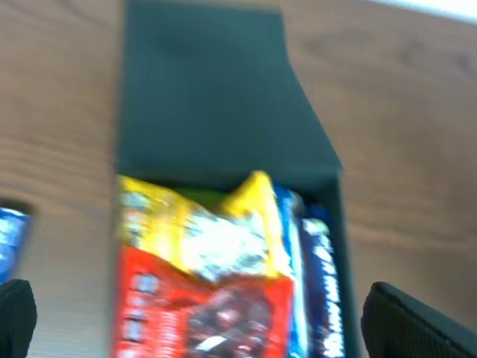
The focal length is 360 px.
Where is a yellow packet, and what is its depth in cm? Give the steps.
Pixel: (219, 246)
Endpoints: (120, 231), (280, 225)
Size in pixels = √((280 − 120)² + (231 − 225)²) = 160 px
Actual size ≈ 13.8 cm
Depth = focal length × actual size ÷ size in pixels = 360 × 13.8 ÷ 160 = 31.1 cm
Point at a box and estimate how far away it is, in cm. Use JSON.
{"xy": [219, 122], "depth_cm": 33.9}
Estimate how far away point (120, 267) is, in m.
0.278
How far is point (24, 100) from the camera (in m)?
0.366
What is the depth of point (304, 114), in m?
0.368
